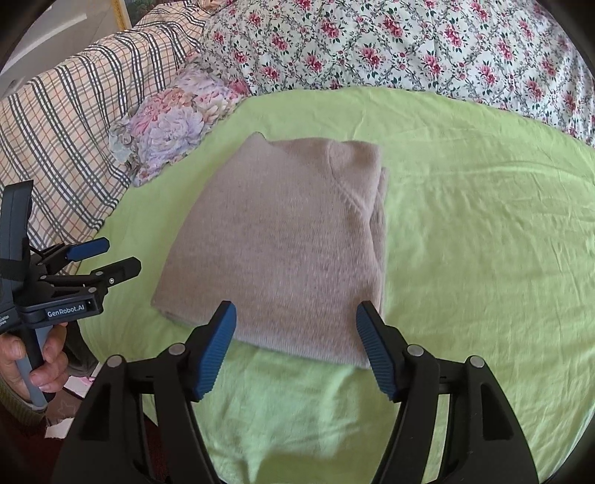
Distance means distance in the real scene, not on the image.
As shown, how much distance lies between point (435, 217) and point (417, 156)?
5.34 inches

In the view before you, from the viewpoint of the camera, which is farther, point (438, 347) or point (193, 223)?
point (193, 223)

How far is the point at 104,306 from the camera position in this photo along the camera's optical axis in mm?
259

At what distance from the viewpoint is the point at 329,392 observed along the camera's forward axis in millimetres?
154

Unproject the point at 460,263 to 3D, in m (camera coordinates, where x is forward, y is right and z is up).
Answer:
(0.187, 0.165, -0.016)

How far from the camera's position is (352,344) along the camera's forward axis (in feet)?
0.500

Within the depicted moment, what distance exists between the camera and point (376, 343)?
0.084 metres

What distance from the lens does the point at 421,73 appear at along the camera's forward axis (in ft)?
1.120

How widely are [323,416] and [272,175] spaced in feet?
0.818

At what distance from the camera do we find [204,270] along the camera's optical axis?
208mm

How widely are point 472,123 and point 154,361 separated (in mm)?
536

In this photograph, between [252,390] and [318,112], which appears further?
[318,112]

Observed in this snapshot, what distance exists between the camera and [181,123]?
1.674 feet

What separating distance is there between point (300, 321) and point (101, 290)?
15.2 cm

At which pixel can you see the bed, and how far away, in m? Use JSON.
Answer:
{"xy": [483, 223], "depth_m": 0.204}

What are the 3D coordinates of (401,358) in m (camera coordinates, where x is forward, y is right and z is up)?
(0.070, 0.038, -0.040)

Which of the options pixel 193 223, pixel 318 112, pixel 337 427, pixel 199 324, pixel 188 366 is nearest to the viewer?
pixel 188 366

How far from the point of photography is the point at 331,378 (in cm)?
16.1
